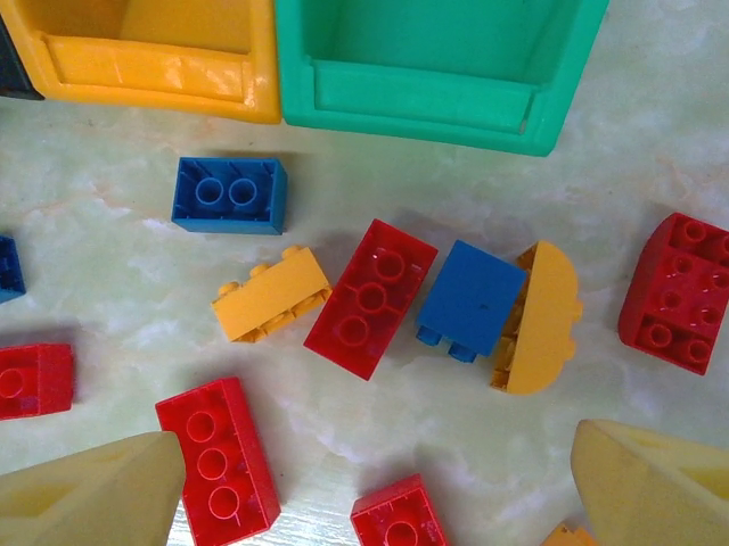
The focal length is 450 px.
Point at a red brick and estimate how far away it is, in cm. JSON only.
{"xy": [370, 298], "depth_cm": 19.6}
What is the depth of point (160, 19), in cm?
24.4
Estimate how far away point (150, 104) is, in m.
0.206
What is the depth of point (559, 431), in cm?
19.8
